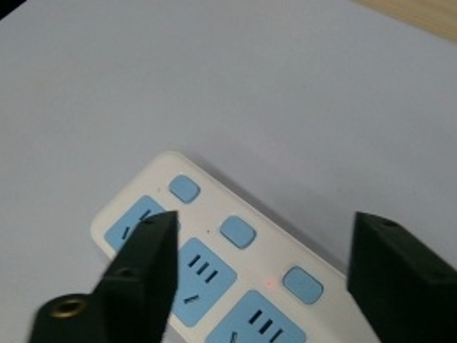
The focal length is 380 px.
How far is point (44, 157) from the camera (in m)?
0.295
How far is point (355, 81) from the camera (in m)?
0.247
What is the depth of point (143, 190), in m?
0.218
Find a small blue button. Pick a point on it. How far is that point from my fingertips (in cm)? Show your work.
Where the fingertips would meet: pixel (256, 240), depth ~ 11.2 cm
Small blue button: pixel (303, 285), depth ~ 17.0 cm
Ahead = object depth - fingertip depth = 17.0 - 11.2 = 5.8 cm
Right of the fingertips ~ 2.6 cm
Down from the fingertips ~ 2.5 cm
Distance = sqrt(ahead**2 + right**2 + down**2) = sqrt(5.8**2 + 2.6**2 + 2.5**2) = 6.8 cm
